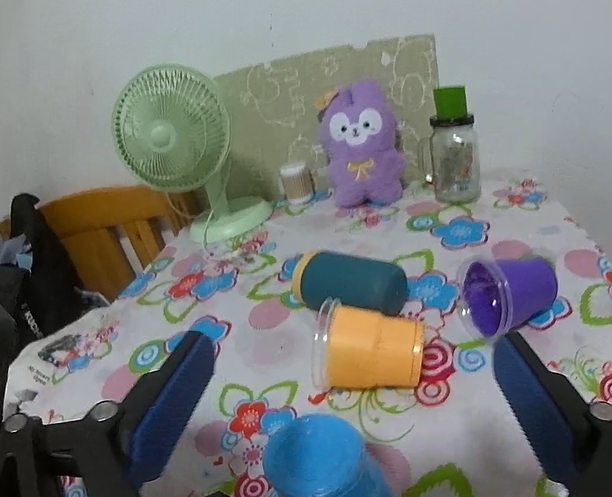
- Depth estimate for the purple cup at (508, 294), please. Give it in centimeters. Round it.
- ~25 centimeters
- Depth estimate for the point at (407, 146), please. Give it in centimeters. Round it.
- ~65 centimeters
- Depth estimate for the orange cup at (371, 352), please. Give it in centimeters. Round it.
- ~25 centimeters
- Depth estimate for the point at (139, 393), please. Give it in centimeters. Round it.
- ~8 centimeters
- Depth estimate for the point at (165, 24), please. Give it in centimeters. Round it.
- ~62 centimeters
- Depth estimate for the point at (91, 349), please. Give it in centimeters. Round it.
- ~42 centimeters
